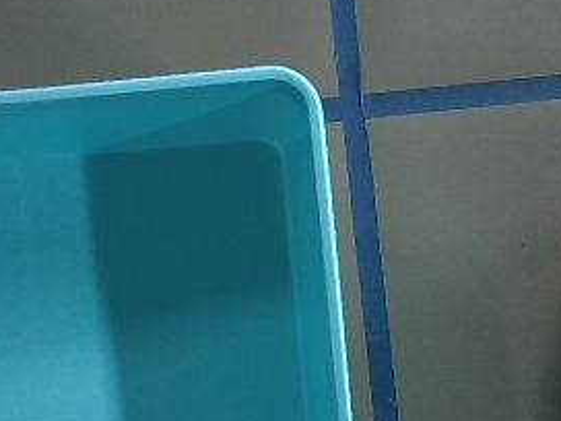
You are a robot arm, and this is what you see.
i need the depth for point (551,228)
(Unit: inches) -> 15.3 inches
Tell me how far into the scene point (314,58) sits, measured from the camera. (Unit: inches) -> 15.4 inches
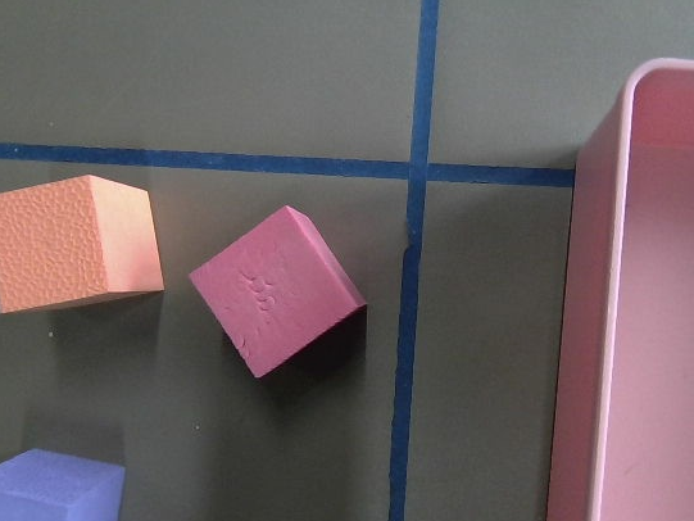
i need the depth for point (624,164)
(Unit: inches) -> 9.0 inches
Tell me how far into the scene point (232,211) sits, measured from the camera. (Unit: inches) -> 13.9 inches
